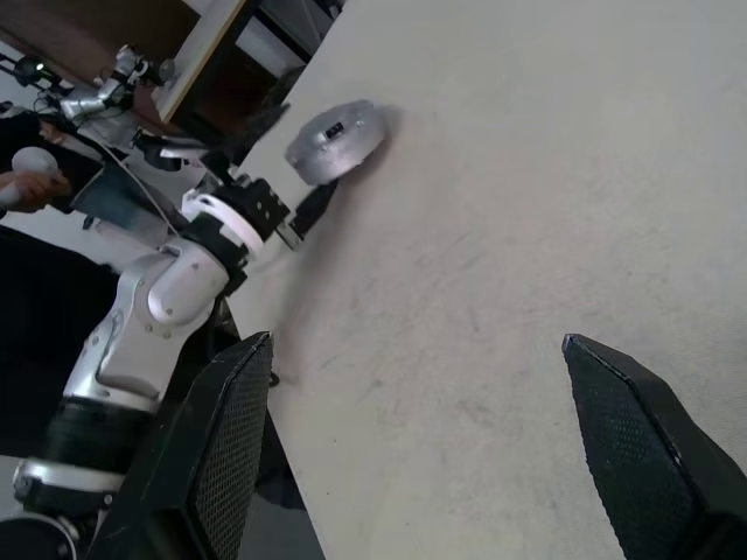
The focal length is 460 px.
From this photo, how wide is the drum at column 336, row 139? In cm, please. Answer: 9.1 cm.
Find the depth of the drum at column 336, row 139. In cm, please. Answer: 39.0 cm.
